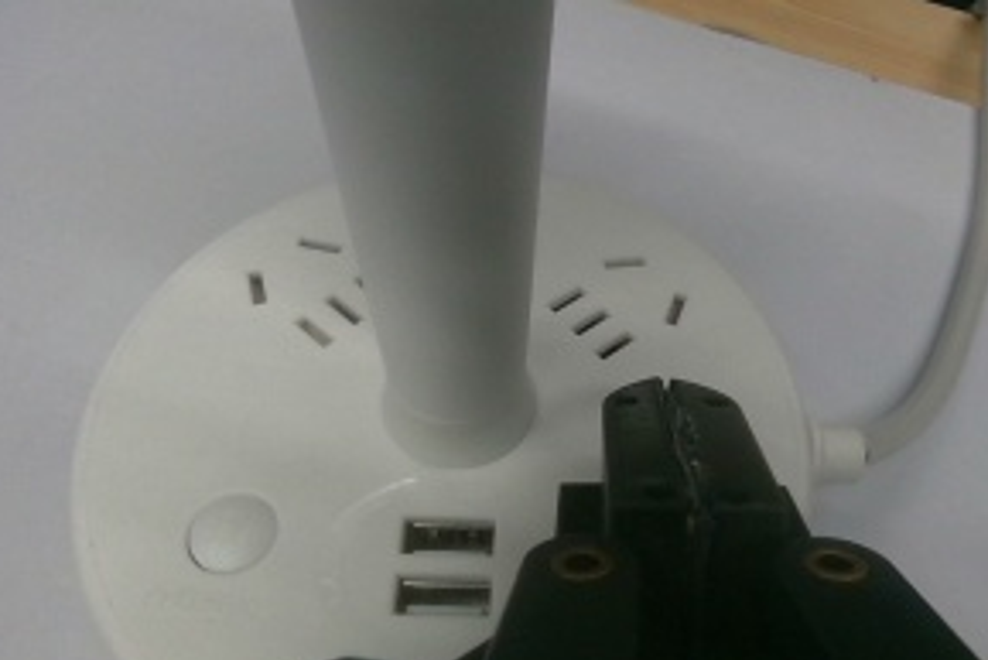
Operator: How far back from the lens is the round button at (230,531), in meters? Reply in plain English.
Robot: The distance from the camera to the round button at (230,531) is 0.105 m.
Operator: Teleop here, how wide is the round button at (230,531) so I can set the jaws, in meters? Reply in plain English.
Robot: The real-world width of the round button at (230,531) is close to 0.012 m.
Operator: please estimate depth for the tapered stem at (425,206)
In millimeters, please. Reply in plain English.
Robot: The tapered stem at (425,206) is at a depth of 74 mm.
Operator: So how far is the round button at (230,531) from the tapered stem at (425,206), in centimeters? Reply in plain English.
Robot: The distance of the round button at (230,531) from the tapered stem at (425,206) is about 6.0 cm.
